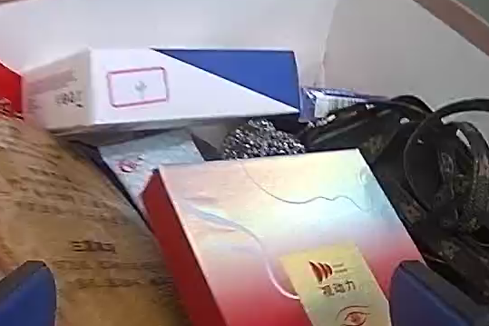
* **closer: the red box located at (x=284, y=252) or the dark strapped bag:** the red box
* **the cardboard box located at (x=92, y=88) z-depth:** 27 centimetres
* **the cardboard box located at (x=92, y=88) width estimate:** 3 centimetres
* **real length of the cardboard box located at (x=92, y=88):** 13 centimetres
